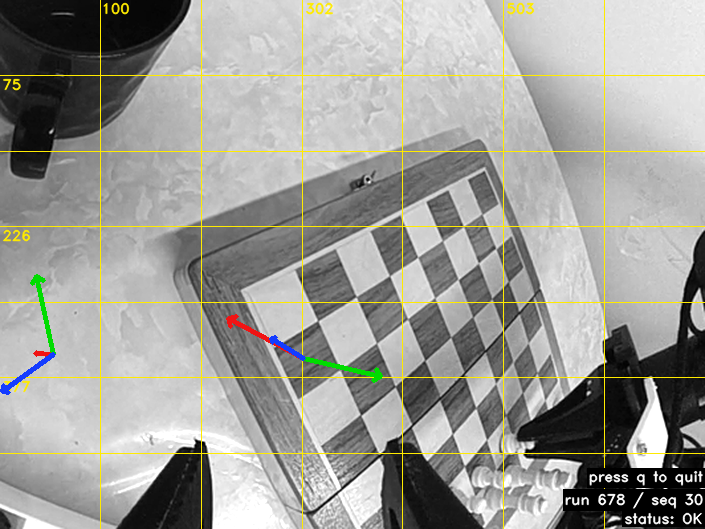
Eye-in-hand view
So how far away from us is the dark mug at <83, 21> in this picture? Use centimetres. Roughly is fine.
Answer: 22
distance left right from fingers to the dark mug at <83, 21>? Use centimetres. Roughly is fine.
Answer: 11 left
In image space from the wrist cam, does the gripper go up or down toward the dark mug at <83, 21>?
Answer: up
